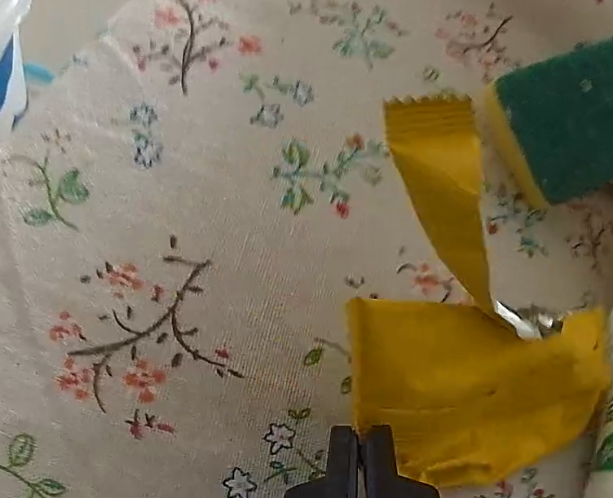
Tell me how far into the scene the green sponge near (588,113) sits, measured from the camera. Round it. Roughly 19 cm
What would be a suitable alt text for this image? A robot gripper points toward a torn yellow wrapper lying near a sponge on a flower-patterned cloth.
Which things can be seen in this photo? A torn yellow wrapper, a green and yellow sponge, a floral cloth, dark gripper tips and parts of other objects at the left and right edges are in view.
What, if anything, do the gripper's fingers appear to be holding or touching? The closed fingertips overlap the lower left edge of the yellow wrapper in view, but it isn't clear whether they are touching it.
